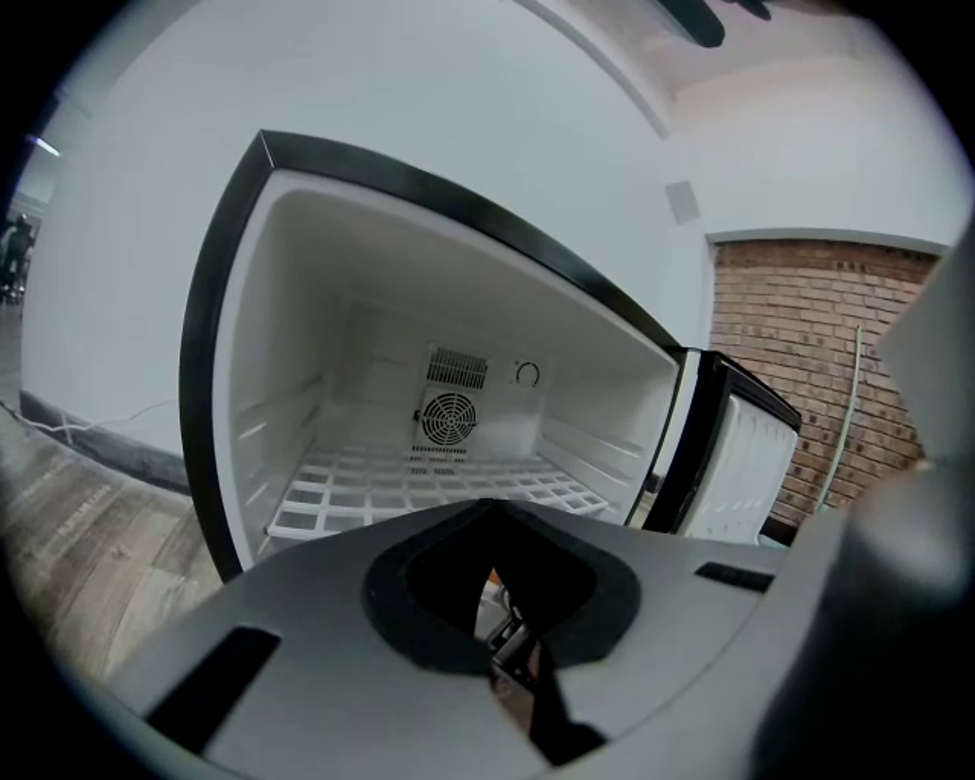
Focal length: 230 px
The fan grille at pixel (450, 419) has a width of 83 millimeters.
